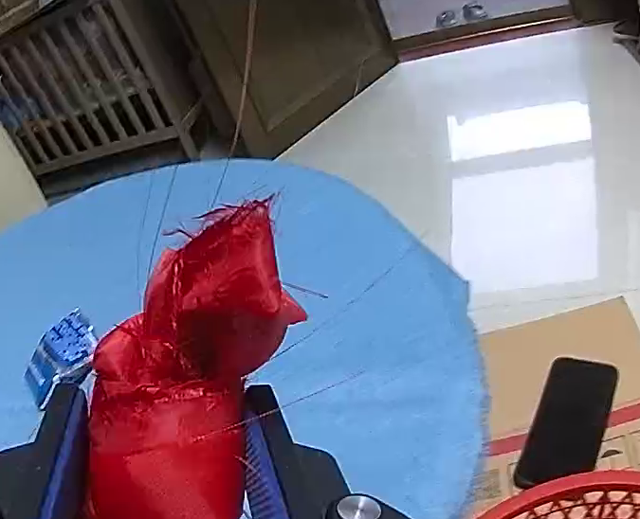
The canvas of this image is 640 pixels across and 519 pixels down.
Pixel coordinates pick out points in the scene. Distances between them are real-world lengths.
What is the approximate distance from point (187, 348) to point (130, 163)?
94.21 inches

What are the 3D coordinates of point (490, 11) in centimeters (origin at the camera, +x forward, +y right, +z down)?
(263.5, 91.3, -118.6)

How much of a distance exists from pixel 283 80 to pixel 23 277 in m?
1.606

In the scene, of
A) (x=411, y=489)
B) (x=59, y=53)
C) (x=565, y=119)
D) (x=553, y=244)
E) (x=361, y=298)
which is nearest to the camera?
(x=411, y=489)

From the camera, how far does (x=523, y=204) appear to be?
146.6 centimetres

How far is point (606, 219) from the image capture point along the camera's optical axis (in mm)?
1312

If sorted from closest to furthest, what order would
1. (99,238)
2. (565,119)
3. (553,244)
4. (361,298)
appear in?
(361,298), (99,238), (553,244), (565,119)

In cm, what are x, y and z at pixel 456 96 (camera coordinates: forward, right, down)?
(207.9, 53.2, -59.0)

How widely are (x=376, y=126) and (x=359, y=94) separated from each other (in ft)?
1.115

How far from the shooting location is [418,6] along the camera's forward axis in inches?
106.79

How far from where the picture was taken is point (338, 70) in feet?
7.507

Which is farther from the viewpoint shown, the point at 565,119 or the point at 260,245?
the point at 565,119

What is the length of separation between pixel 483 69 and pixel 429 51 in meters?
0.402

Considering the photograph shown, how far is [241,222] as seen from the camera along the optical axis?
0.328 ft

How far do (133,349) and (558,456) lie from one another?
0.462 meters

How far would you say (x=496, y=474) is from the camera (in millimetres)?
480

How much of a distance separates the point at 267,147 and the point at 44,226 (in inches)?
54.28

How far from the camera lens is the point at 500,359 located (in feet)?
1.871

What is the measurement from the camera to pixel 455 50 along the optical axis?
242.4cm

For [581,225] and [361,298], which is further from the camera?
[581,225]

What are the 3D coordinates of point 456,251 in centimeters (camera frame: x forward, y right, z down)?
(141.2, 34.0, -1.8)

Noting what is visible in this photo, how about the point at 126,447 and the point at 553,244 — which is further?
the point at 553,244

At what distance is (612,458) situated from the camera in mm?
445
